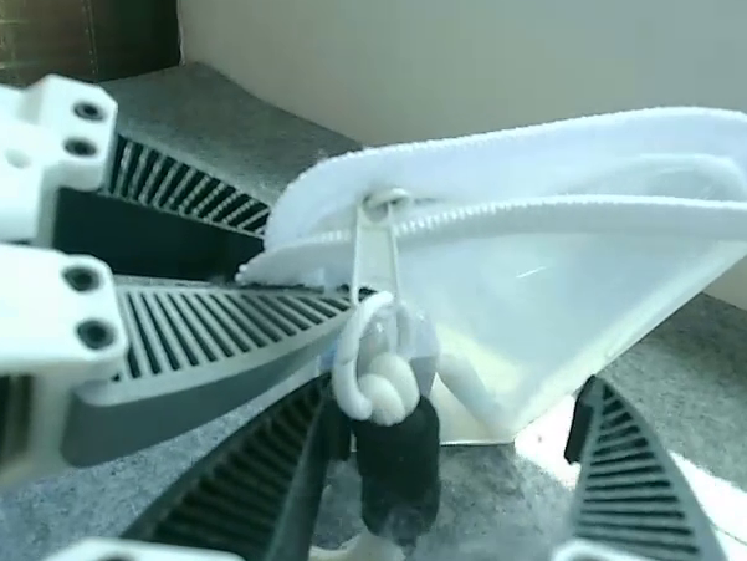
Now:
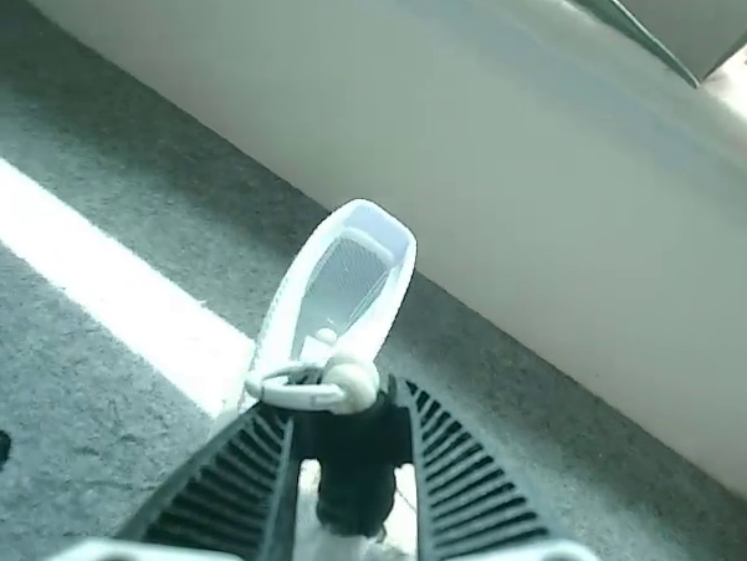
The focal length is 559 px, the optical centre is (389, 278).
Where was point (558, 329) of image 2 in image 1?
out of view
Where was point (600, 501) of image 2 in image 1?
out of view
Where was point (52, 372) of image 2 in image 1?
hidden
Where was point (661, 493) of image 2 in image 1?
out of view
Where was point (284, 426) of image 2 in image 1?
on the gripper
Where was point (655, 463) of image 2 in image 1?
out of view
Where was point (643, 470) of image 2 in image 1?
out of view
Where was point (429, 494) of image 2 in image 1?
on the gripper
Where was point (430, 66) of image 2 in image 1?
out of view
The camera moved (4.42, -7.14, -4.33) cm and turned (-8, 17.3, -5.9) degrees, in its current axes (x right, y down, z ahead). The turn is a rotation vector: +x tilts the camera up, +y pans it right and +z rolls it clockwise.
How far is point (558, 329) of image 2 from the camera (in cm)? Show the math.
In image 1: out of view, so can't triangulate
Estimated depth ≈ 50.4 cm
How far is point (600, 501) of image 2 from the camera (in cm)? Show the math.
In image 1: out of view, so can't triangulate
Estimated depth ≈ 45.0 cm
